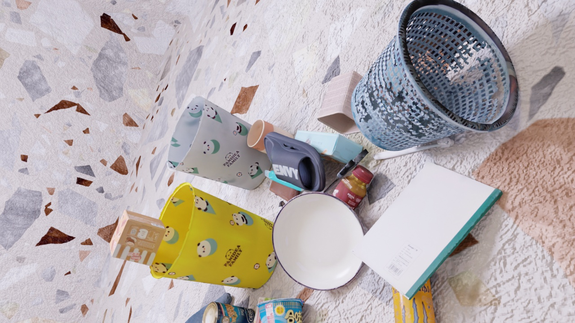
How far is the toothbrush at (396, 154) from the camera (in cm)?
76.8
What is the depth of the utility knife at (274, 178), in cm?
103.4
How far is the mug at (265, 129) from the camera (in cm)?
115.2
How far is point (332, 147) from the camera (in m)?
0.916
